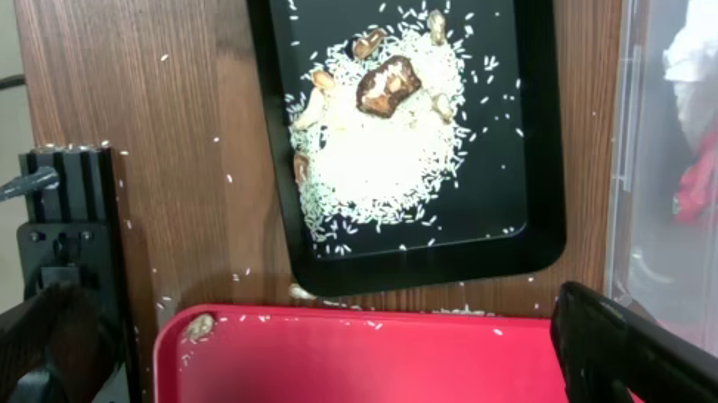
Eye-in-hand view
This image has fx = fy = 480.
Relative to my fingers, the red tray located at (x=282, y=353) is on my left.
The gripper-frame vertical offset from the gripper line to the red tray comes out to 248mm down.
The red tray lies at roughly 379mm from the camera.
